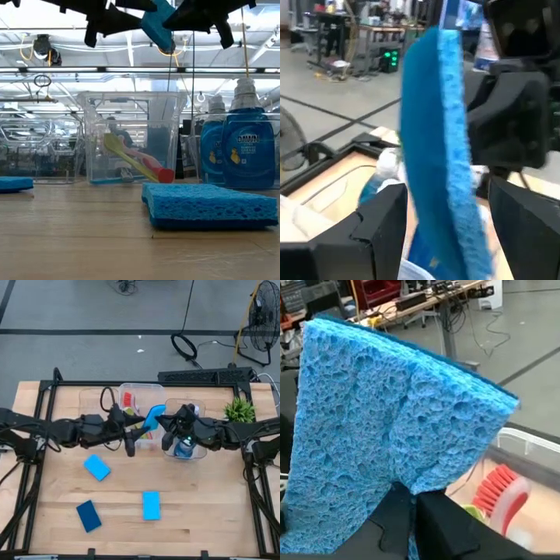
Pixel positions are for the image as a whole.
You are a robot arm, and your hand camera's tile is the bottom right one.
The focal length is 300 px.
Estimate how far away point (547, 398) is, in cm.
221.3
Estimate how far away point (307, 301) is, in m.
2.08
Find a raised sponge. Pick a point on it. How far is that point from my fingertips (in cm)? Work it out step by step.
Where the fingertips would meet: at (407, 492), depth ≈ 10.9 cm
Raised sponge: at (386, 440), depth ≈ 9.8 cm
Forward = object depth - fingertip depth = 9.8 - 10.9 = -1.1 cm
Right of the fingertips ≈ -0.8 cm
Down from the fingertips ≈ -1.9 cm
Distance = sqrt(forward^2 + right^2 + down^2) = sqrt((-1.1)^2 + (-0.8)^2 + (-1.9)^2) = 2.3 cm
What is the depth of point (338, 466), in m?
0.10
